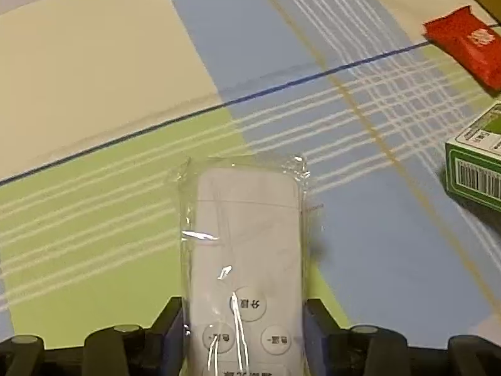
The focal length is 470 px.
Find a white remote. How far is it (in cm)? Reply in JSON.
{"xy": [244, 298], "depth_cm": 15.6}
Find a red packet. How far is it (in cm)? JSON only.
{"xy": [461, 34], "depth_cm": 28.8}
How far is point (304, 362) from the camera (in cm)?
14.7
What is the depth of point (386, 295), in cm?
21.0
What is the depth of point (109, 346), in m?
0.093
